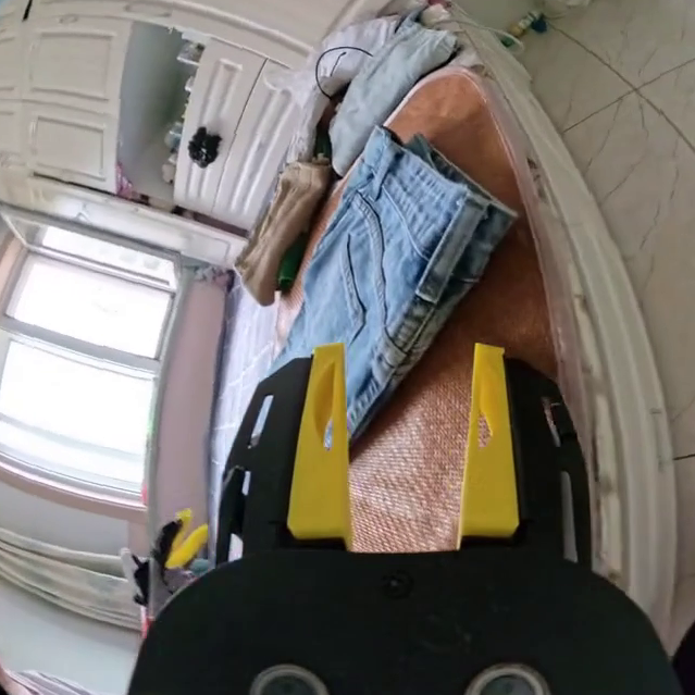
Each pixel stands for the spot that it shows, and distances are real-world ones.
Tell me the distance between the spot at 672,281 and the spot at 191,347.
Around 2612 millimeters
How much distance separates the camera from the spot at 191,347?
Around 2242 millimeters
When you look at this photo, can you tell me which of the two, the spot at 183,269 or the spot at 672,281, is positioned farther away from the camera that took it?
The spot at 183,269
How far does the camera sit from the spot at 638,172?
Around 453 millimeters
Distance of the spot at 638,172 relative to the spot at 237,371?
Around 1650 millimeters
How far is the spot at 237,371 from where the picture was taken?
Around 1433 millimeters
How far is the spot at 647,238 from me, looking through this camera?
Around 436 millimeters
